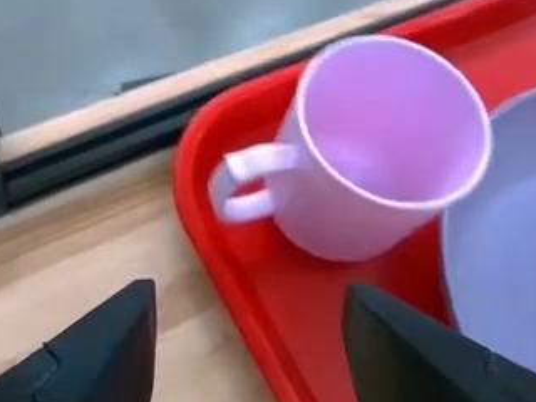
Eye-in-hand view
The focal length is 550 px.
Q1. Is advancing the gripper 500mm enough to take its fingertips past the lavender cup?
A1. Yes

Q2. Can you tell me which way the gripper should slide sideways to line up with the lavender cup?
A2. Right

